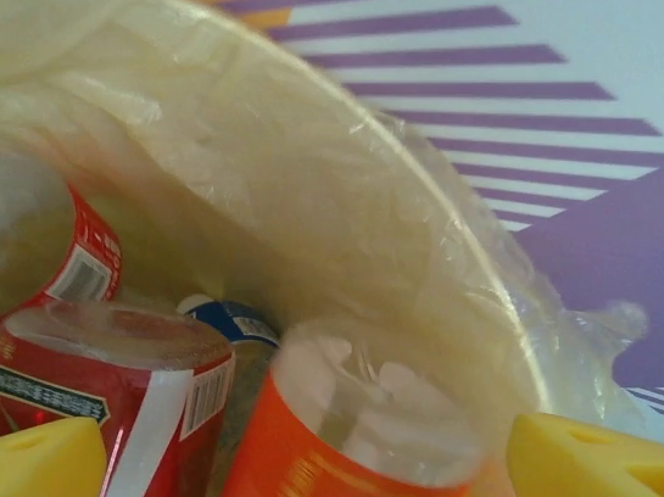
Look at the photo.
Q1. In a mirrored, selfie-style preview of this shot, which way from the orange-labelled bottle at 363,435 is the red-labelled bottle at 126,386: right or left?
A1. Right

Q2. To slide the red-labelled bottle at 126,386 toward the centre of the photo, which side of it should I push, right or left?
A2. Left

